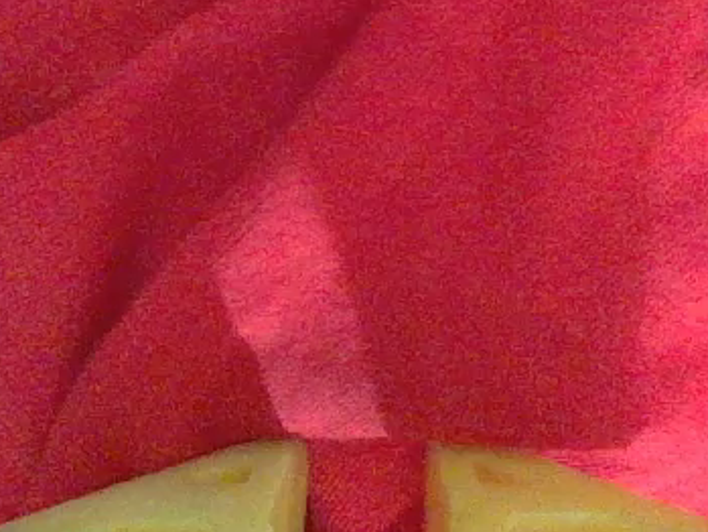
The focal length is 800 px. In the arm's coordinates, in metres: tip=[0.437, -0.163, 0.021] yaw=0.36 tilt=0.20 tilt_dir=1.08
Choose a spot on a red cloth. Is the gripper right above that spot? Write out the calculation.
Red cloth: pixel (368, 74)
Spot straight below the gripper: (359, 475)
Gap right in the picture: about 0.001 m
Gap up in the picture: about 0.046 m
Picture right, in the arm's axes = (cos(yaw), sin(yaw)) = (cos(0.36), sin(0.36)) = (0.936, 0.352)
Picture up, in the arm's axes = (-sin(yaw), cos(yaw)) = (-0.352, 0.936)
Move = gap right * picture right + gap up * picture up = 0.001 * (0.936, 0.352) + 0.046 * (-0.352, 0.936) = (-0.015, 0.043) m
Target = tip + move = (0.437, -0.163) + (-0.015, 0.043) = (0.422, -0.120) m
Length of the move = sqrt((-0.015)^2 + 0.043^2) = 0.046 m
Lined up (within 0.02 m)? 0.046 >= 0.02, so no
